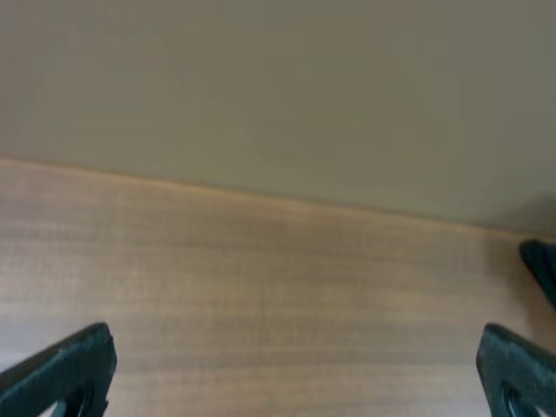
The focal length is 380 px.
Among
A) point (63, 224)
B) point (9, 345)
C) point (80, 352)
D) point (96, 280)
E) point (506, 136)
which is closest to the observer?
point (80, 352)

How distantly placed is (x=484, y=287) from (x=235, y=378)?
0.366 meters

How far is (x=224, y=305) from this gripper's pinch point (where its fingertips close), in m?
0.317

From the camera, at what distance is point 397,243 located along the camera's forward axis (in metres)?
0.523

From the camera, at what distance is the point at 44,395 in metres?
0.072

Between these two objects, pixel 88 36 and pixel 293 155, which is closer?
pixel 88 36

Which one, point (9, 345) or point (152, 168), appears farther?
point (152, 168)

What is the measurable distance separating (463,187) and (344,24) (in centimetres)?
30.5

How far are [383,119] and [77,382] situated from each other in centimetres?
41.5

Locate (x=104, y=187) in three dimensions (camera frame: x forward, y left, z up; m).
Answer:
(0.470, 0.210, 0.026)

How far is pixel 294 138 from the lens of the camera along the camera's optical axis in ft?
1.489

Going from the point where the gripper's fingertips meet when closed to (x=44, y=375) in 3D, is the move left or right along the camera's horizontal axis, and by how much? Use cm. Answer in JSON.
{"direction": "left", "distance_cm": 4.8}

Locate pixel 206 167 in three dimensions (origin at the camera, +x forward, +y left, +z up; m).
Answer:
(0.489, 0.091, 0.053)

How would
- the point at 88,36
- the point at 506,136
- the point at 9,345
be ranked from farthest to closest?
the point at 506,136 > the point at 88,36 > the point at 9,345

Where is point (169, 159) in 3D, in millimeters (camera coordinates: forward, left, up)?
(478, 134, 61)

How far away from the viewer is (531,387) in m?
0.072

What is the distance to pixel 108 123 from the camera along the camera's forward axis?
0.435m

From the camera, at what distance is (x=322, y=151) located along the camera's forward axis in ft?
1.545

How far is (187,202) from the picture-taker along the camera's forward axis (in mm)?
484

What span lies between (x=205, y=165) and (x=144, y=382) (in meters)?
0.259

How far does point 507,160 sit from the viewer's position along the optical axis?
486 millimetres

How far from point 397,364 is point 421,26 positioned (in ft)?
1.139

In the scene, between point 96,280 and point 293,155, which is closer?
point 96,280

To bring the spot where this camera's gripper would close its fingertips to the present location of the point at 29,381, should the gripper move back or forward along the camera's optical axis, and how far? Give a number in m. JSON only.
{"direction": "back", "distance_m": 0.027}

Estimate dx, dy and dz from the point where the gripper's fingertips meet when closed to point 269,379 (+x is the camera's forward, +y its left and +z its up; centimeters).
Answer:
(26.2, 1.3, -12.9)

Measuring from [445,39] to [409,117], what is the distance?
0.094 meters

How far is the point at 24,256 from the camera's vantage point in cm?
38.6
